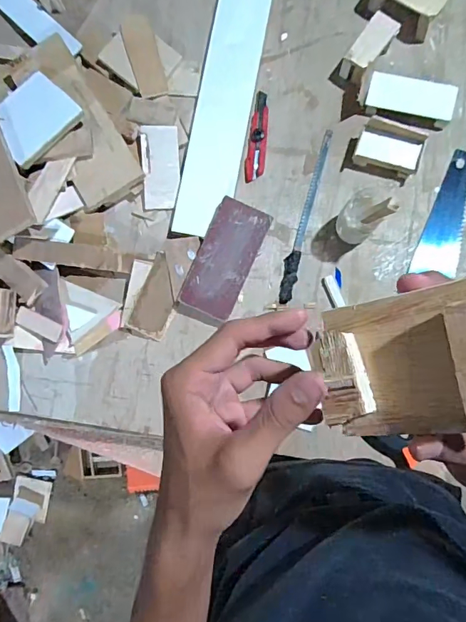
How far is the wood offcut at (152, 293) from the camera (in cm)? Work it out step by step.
Edge pixels: (165, 253), (128, 331)
Real span ≈ 15.0 cm
Apparent span = √((165 - 128)² + (331 - 253)²) = 86 px
Focal length ≈ 430 px
Distance = focal length · real span / apparent span = 430 · 15.0 / 86 = 75.0 cm
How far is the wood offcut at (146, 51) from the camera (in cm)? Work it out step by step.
Edge pixels: (132, 15), (156, 96)
Real span ≈ 15.3 cm
Apparent span = √((156 - 132)² + (96 - 15)²) = 84 px
Distance = focal length · real span / apparent span = 430 · 15.3 / 84 = 78.3 cm
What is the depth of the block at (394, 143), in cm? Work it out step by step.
Edge pixels: (358, 138), (420, 158)
Real span ≈ 10.9 cm
Apparent span = √((420 - 358)² + (158 - 138)²) = 65 px
Distance = focal length · real span / apparent span = 430 · 10.9 / 65 = 72.1 cm
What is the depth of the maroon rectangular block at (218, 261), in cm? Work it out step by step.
Edge pixels: (248, 205), (197, 320)
Real span ≈ 21.2 cm
Apparent span = √((248 - 197)² + (320 - 205)²) = 126 px
Distance = focal length · real span / apparent span = 430 · 21.2 / 126 = 72.3 cm
